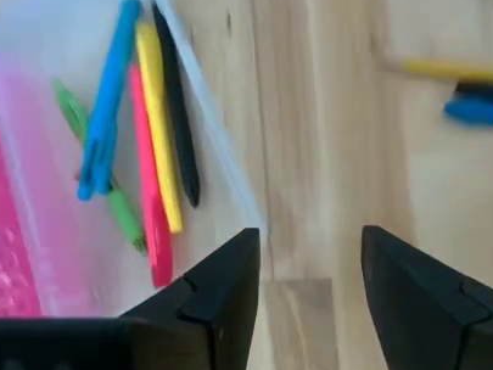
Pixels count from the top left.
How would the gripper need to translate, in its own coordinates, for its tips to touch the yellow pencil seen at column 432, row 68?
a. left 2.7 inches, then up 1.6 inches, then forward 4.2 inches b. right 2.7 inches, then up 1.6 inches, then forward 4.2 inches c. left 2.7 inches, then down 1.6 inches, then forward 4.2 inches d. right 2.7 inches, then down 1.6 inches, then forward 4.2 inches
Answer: b.
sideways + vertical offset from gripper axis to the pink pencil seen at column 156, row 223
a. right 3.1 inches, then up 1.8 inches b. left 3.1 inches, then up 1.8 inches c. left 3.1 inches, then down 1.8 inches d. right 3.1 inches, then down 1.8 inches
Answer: c.
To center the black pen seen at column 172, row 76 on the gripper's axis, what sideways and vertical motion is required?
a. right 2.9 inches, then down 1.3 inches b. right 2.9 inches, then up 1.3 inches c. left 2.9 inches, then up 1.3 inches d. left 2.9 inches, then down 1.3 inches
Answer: c.
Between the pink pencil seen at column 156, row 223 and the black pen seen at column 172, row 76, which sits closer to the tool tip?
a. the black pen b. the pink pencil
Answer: b.
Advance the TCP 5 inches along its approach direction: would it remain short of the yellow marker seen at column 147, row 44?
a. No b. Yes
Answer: b.
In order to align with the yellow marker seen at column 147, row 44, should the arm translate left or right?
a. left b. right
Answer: a.
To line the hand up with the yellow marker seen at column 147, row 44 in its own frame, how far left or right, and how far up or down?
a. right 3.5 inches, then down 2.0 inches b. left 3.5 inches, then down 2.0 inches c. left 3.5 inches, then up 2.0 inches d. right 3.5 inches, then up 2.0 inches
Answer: c.
